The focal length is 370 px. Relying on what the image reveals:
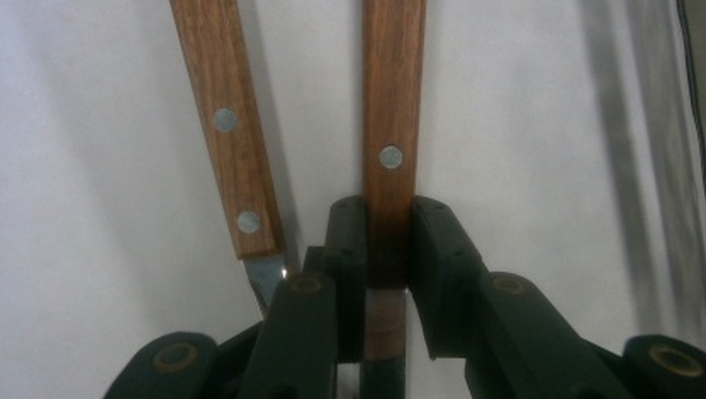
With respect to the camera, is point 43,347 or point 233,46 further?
point 43,347

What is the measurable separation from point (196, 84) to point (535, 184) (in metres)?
0.096

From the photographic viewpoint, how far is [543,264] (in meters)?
0.110

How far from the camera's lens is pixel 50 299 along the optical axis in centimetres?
11.1

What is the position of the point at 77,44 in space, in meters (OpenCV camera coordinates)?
(-0.074, -0.041, 0.098)

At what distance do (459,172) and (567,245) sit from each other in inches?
1.57

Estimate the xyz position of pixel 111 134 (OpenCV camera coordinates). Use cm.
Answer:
(-6.8, -1.8, 10.2)

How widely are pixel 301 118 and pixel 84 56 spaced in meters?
0.060

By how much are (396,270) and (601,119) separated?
0.237 ft

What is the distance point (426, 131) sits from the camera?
0.103 metres

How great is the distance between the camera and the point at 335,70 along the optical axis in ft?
0.327

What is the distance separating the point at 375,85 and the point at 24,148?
10.1cm

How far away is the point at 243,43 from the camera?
0.093 meters

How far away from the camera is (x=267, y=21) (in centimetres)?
9.7

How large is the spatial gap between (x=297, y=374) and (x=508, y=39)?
96mm

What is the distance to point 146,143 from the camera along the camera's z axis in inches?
4.05

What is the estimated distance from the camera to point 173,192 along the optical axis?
0.105m

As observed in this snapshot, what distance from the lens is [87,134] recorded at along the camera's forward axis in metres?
0.102

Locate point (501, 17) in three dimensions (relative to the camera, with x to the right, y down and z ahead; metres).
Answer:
(0.039, -0.048, 0.097)

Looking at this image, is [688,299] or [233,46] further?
[688,299]
